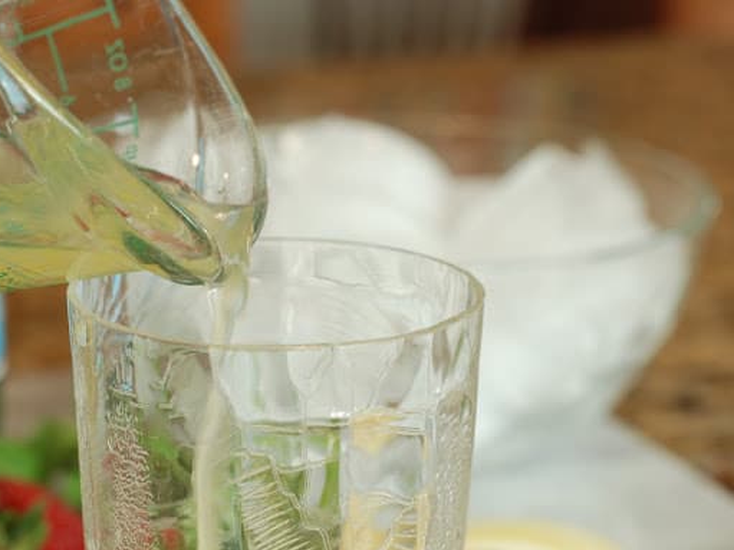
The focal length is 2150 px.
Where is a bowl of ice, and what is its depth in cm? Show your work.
Position in the image: (516, 236)
Endpoints: (262, 128), (675, 318)
Span in pixels = sqrt((675 - 262)^2 + (318 - 128)^2) = 455 px
Physical span: about 12.0 cm
Depth = focal length * physical span / span in pixels = 2150 * 12.0 / 455 = 56.7 cm
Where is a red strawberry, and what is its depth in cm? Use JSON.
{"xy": [56, 539], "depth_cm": 50.4}
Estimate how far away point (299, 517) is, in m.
0.36
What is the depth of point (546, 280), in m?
0.53
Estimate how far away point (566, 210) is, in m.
0.57
